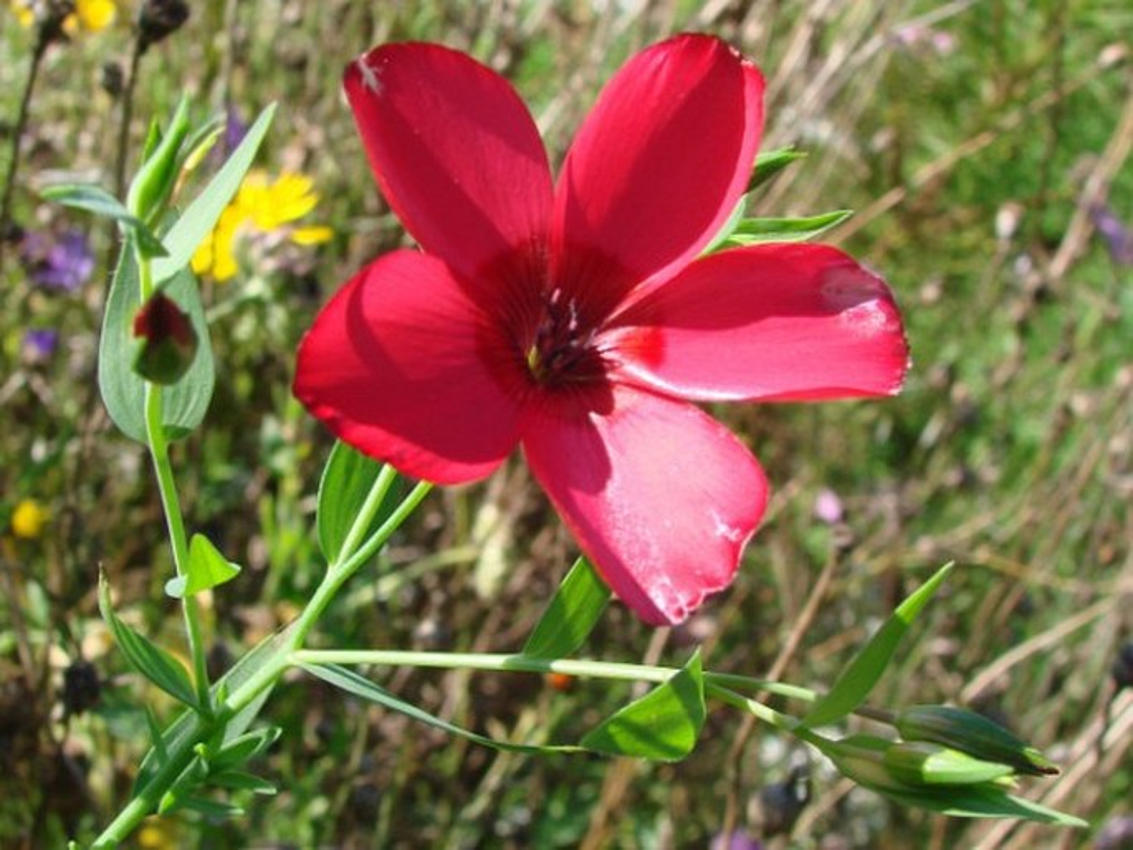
the red flower at pixel (588, 308) depth value: 18.1 centimetres
range to the seed pod at pixel (971, 736): 16.5 centimetres
closer one (the green leaf at pixel (412, 710), the yellow flower at pixel (260, 219)): the green leaf
